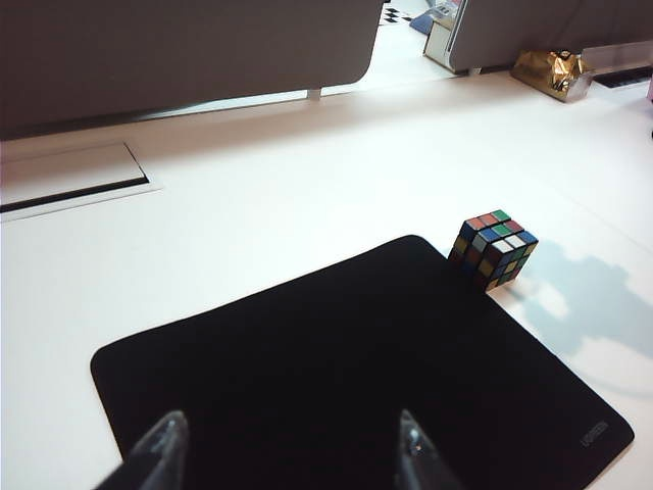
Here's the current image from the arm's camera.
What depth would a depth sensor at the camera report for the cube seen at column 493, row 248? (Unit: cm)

about 46.8 cm

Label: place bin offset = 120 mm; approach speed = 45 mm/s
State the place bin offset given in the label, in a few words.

120 mm

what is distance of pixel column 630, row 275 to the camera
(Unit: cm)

about 56.3 cm

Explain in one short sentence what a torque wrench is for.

A torque wrench tightens a fastener to a set amount of torque.

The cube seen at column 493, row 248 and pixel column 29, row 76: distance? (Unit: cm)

about 54.0 cm

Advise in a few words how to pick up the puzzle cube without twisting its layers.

Grip opposite faces squarely and lift straight

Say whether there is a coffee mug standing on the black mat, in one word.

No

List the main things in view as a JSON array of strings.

["black mat", "puzzle cube", "gold package", "grey partitions", "white table", "gripper fingers"]

